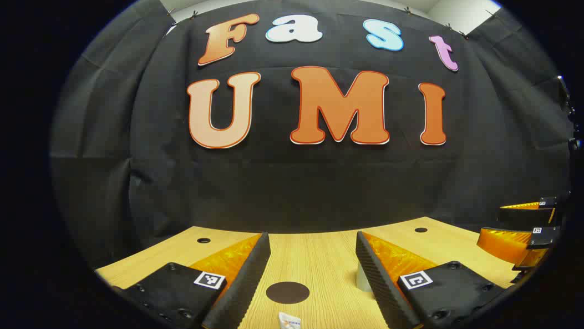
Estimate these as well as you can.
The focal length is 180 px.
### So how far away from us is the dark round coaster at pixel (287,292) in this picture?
About 0.285 m

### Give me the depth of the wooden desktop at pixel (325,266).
About 0.388 m

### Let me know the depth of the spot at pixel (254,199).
About 0.656 m

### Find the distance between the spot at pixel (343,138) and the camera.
About 0.628 m

